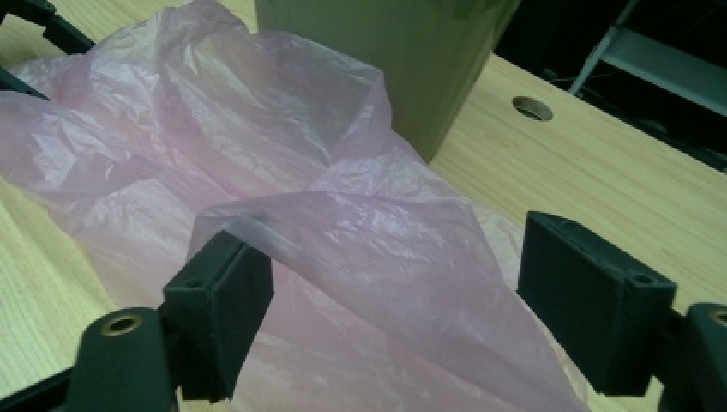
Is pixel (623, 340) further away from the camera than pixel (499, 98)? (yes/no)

no

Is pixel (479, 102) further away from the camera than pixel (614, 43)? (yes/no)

no

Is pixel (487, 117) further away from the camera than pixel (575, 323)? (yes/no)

yes

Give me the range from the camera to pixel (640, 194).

about 353 millimeters

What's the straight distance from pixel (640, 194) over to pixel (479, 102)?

about 183 millimeters

